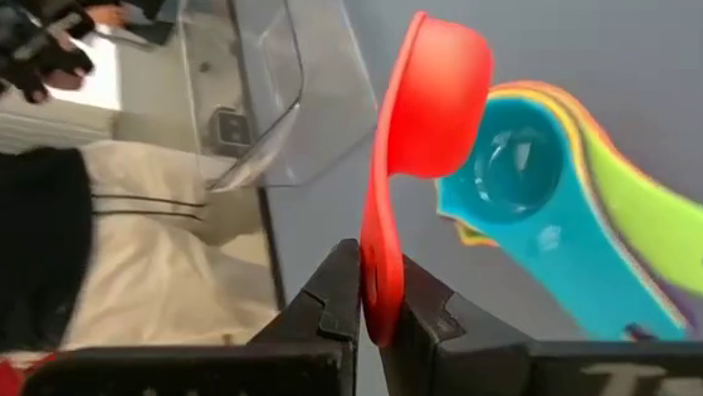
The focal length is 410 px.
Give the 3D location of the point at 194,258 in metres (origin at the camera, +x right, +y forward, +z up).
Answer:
(-0.261, 0.671, -0.100)

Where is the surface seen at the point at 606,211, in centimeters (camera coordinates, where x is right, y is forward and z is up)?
(10.9, 17.8, -0.6)

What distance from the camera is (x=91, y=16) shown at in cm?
50.5

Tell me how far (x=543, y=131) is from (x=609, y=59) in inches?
3.18

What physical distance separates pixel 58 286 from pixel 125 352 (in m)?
0.652

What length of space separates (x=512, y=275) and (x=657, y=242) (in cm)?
10.1

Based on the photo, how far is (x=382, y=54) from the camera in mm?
354

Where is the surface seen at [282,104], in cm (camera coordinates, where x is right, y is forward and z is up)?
(-7.8, 45.7, 10.4)

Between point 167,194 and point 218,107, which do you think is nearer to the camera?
point 218,107

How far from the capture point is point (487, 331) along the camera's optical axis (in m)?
0.062

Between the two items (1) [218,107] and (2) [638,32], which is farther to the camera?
(1) [218,107]

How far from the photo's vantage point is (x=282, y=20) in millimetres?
467

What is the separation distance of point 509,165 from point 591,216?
0.047 meters

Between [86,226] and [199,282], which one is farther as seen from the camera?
[199,282]

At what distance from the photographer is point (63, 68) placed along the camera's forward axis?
49.9 centimetres

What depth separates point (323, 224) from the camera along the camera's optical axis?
0.393 meters

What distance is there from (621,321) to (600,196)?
5.2cm

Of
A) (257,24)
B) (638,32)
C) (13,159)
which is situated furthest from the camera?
(13,159)

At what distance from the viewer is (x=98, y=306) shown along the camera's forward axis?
0.574 m

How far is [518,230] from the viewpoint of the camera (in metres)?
0.196

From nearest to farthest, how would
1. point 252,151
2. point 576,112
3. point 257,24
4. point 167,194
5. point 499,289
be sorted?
point 576,112
point 499,289
point 252,151
point 257,24
point 167,194

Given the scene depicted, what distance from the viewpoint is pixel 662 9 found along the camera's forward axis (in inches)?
8.60

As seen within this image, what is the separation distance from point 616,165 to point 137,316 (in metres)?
0.638
